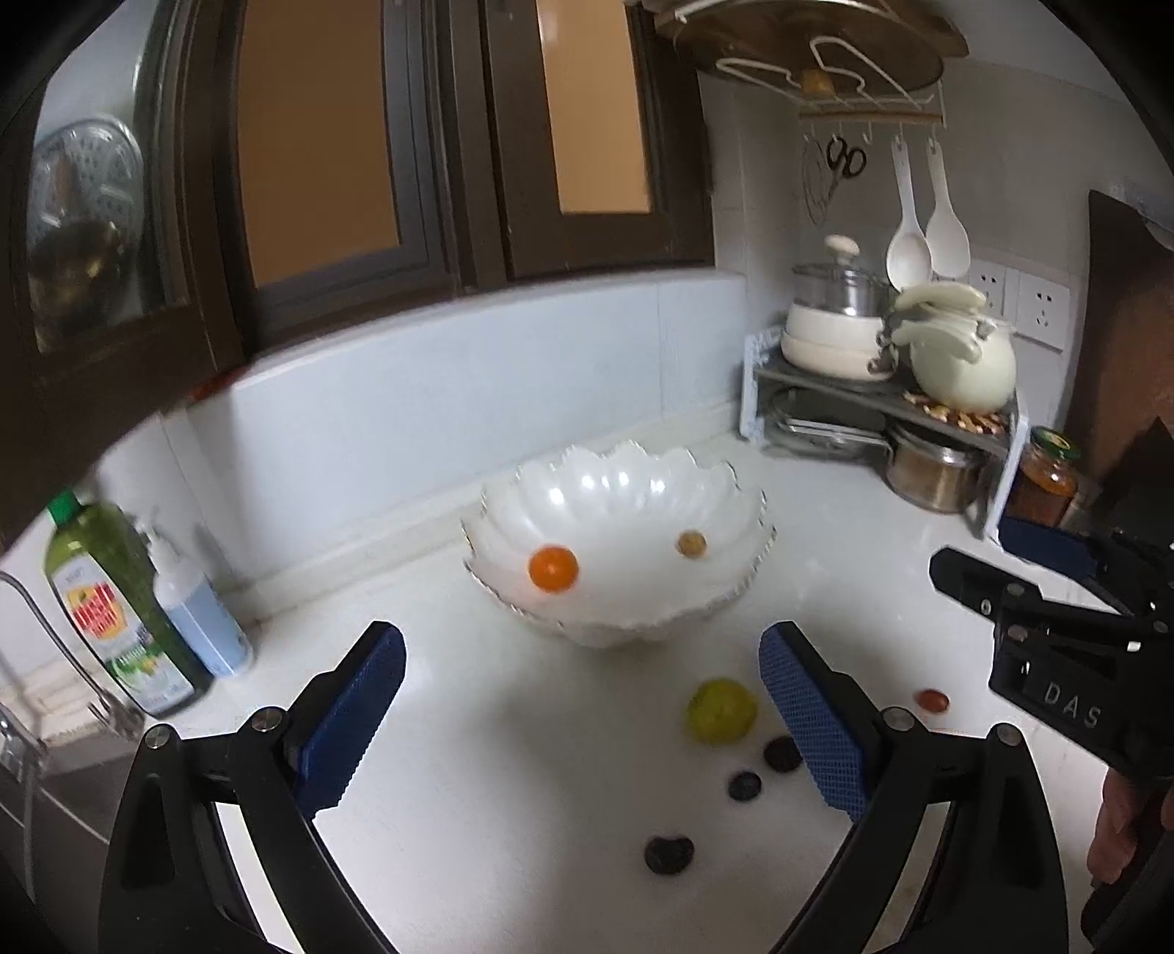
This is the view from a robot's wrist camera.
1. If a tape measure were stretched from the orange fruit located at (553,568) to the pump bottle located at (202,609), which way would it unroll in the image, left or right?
left
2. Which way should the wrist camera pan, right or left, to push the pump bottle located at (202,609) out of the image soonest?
right
